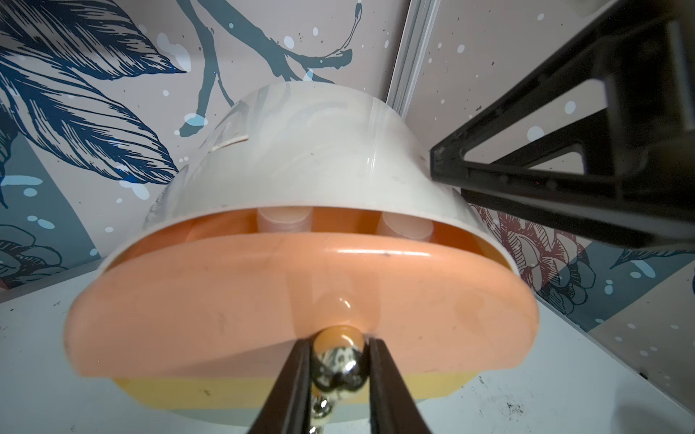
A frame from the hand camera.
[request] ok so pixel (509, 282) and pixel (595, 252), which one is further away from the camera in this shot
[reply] pixel (595, 252)
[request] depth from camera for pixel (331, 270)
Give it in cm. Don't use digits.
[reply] seven centimetres
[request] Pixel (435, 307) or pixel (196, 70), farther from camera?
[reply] pixel (196, 70)
